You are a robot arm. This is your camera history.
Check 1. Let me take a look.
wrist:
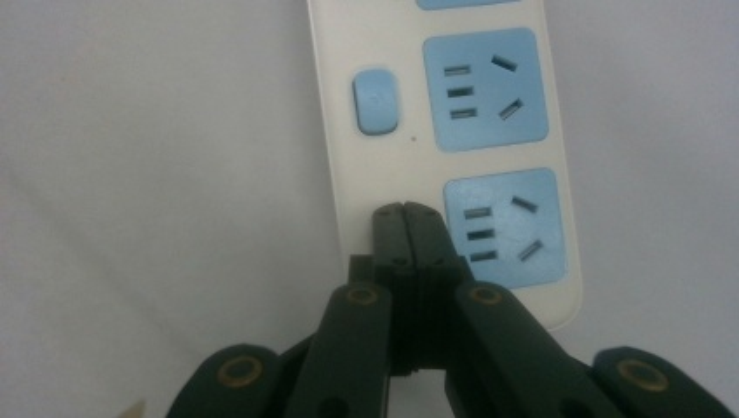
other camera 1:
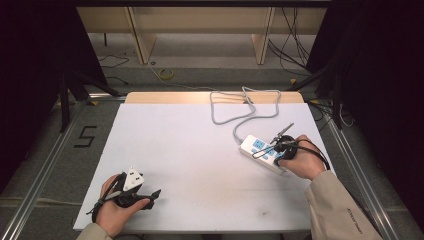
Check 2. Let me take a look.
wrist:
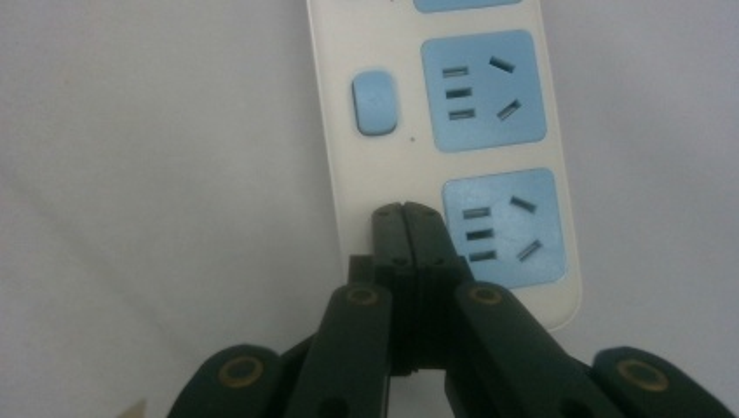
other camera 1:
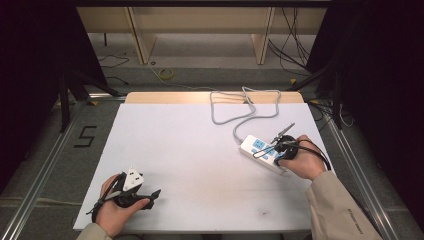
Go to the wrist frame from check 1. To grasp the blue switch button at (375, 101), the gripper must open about 1.1 cm.
